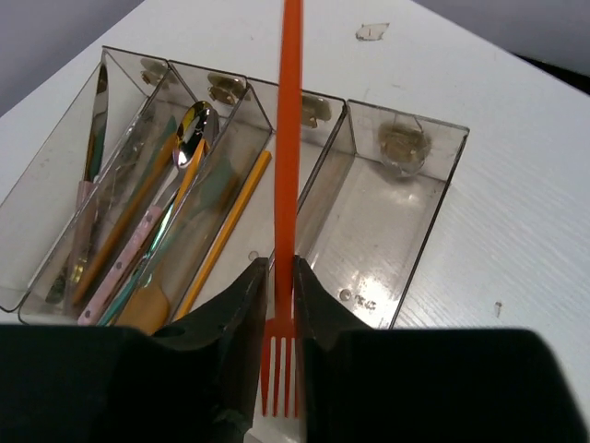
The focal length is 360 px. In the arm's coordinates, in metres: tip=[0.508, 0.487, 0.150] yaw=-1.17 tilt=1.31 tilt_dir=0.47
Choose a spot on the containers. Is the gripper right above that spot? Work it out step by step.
Containers: pixel (369, 240)
Spot straight below the gripper: (325, 317)
Gap right in the picture: about 0.035 m
Gap up in the picture: about 0.055 m
Picture right, in the arm's axes = (cos(yaw), sin(yaw)) = (cos(-1.17), sin(-1.17)) = (0.390, -0.921)
Picture up, in the arm's axes = (-sin(yaw), cos(yaw)) = (0.921, 0.390)
Move = gap right * picture right + gap up * picture up = 0.035 * (0.390, -0.921) + 0.055 * (0.921, 0.390) = (0.064, -0.011) m
Target = tip + move = (0.508, 0.487) + (0.064, -0.011) = (0.572, 0.476) m
Length of the move = sqrt(0.064^2 + (-0.011)^2) = 0.065 m
Lined up (within 0.02 m)? 0.065 >= 0.02, so no
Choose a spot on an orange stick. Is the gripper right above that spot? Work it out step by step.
Orange stick: pixel (230, 221)
Spot straight below the gripper: (325, 317)
Gap right in the picture: about -0.074 m
Gap up in the picture: about 0.078 m
Picture right, in the arm's axes = (cos(yaw), sin(yaw)) = (cos(-1.17), sin(-1.17)) = (0.390, -0.921)
Picture up, in the arm's axes = (-sin(yaw), cos(yaw)) = (0.921, 0.390)
Move = gap right * picture right + gap up * picture up = -0.074 * (0.390, -0.921) + 0.078 * (0.921, 0.390) = (0.043, 0.099) m
Target = tip + move = (0.508, 0.487) + (0.043, 0.099) = (0.551, 0.586) m
Length of the move = sqrt(0.043^2 + 0.099^2) = 0.108 m
Lined up (within 0.02 m)? 0.108 >= 0.02, so no
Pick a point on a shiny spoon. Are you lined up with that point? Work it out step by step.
Shiny spoon: pixel (195, 129)
Spot straight below the gripper: (325, 317)
Gap right in the picture: about -0.105 m
Gap up in the picture: about 0.158 m
Picture right, in the arm's axes = (cos(yaw), sin(yaw)) = (cos(-1.17), sin(-1.17)) = (0.390, -0.921)
Picture up, in the arm's axes = (-sin(yaw), cos(yaw)) = (0.921, 0.390)
Move = gap right * picture right + gap up * picture up = -0.105 * (0.390, -0.921) + 0.158 * (0.921, 0.390) = (0.105, 0.158) m
Target = tip + move = (0.508, 0.487) + (0.105, 0.158) = (0.613, 0.645) m
Length of the move = sqrt(0.105^2 + 0.158^2) = 0.190 m
Lined up (within 0.02 m)? 0.190 >= 0.02, so no
